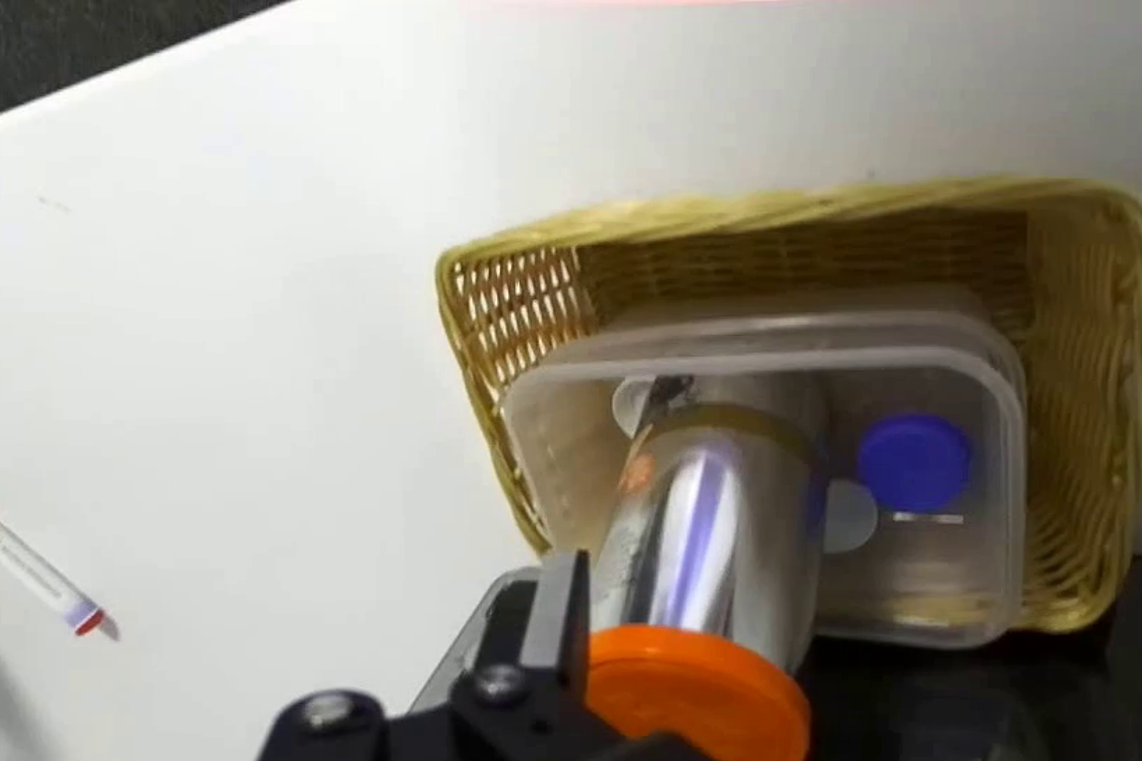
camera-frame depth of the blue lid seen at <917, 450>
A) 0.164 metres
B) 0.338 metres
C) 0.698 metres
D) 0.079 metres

B

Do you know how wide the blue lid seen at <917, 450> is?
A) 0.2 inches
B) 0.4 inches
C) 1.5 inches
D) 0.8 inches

C

